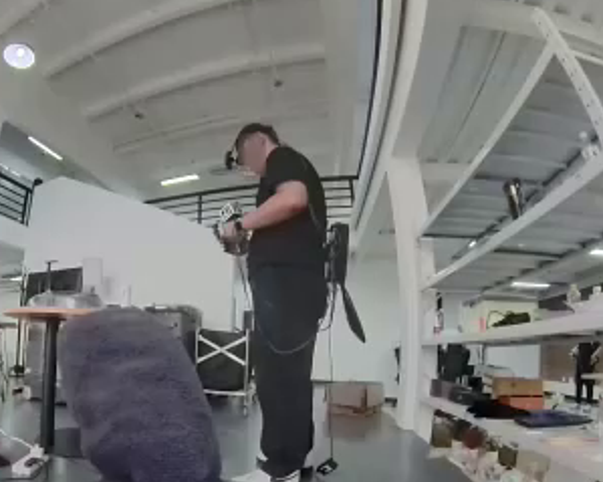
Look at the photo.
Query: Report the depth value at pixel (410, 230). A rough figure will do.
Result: about 112 in
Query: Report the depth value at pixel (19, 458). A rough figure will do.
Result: about 27 in
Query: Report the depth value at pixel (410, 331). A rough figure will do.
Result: about 101 in
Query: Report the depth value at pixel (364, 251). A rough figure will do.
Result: about 219 in
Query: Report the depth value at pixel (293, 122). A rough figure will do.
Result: about 285 in
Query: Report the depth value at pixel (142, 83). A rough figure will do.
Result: about 221 in
